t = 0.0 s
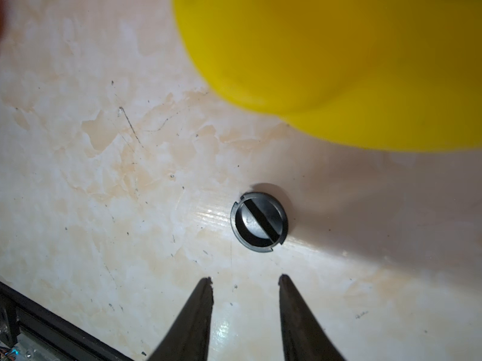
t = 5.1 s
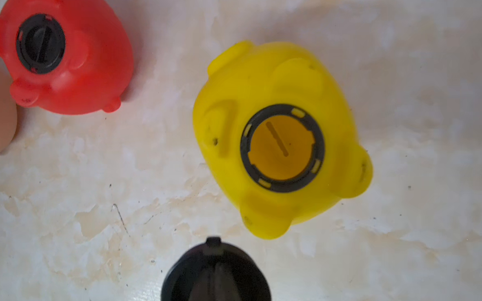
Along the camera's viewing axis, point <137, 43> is 28.3 centimeters out.
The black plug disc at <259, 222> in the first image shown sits 13.2 centimeters from the camera.
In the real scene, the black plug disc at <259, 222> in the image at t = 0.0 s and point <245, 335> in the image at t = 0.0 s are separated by 9.1 centimeters, point to point.
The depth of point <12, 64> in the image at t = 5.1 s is 19.8 centimeters.
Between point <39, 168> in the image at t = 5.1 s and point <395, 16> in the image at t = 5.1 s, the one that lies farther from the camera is point <39, 168> in the image at t = 5.1 s.
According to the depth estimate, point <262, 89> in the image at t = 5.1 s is 15.5 centimeters from the camera.
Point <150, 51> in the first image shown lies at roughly 14.1 centimeters from the camera.
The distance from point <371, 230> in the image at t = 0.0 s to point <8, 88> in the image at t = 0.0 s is 34.6 centimeters.
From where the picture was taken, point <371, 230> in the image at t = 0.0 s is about 11.3 centimeters away.
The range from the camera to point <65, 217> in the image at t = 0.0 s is 21.6 centimeters.
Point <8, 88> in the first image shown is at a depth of 20.9 centimeters.
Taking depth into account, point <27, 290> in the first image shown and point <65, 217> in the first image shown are 15.3 centimeters apart.
